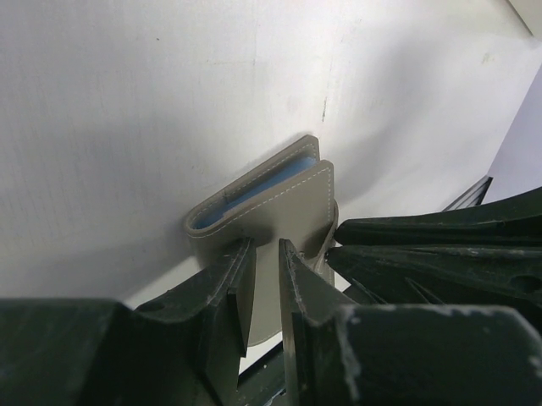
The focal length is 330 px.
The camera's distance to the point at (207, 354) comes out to 0.064m.
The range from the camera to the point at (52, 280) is 0.108m.
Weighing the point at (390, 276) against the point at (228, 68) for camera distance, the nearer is the point at (228, 68).
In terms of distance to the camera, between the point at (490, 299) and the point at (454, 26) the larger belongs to the point at (454, 26).
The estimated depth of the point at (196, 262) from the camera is 0.154m.
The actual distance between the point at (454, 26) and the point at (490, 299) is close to 0.193m.
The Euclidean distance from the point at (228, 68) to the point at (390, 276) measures 0.116m.
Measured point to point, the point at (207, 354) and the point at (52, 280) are 0.075m apart.
